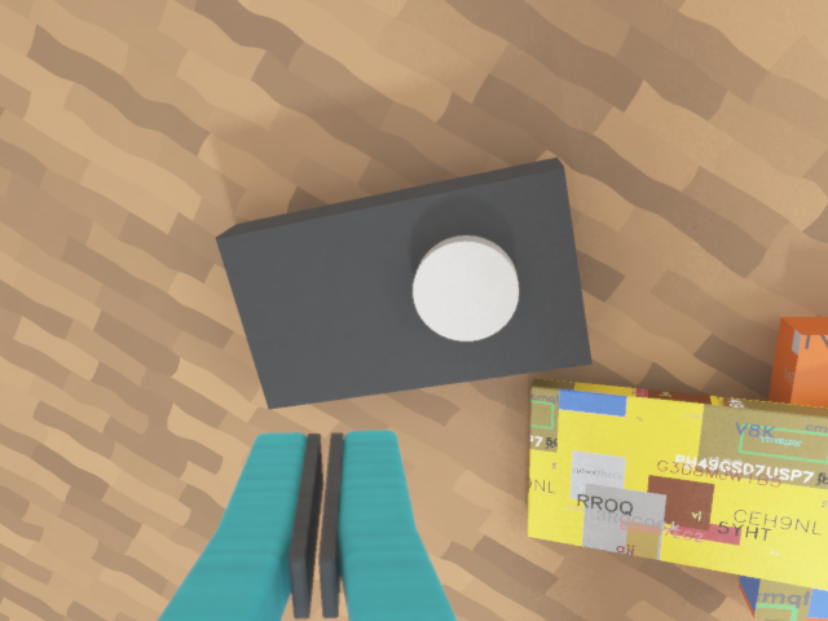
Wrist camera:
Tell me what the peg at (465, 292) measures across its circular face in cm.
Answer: around 3 centimetres
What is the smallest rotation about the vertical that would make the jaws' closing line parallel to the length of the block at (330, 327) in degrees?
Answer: around 12 deg
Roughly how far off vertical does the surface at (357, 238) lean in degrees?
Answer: around 90 deg
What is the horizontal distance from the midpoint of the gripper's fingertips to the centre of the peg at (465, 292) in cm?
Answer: around 2 centimetres
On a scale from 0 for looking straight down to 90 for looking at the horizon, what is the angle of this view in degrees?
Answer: around 21 deg
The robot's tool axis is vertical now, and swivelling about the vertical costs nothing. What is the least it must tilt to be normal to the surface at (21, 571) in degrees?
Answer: around 0 deg
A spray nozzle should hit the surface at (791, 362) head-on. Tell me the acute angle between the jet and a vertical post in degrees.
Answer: around 88 deg
